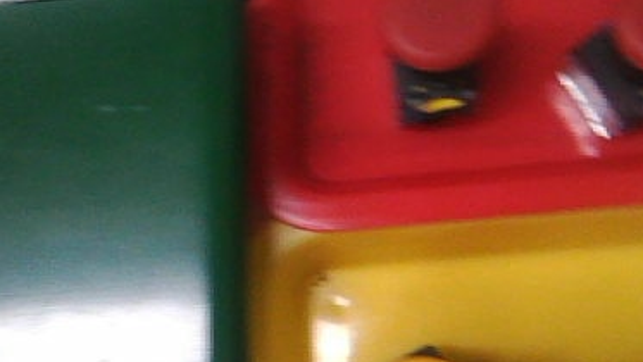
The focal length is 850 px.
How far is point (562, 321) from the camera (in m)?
0.316
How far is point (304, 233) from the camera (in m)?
0.302
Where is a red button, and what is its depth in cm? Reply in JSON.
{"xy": [440, 12], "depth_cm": 26.0}
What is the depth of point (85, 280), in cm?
27.1
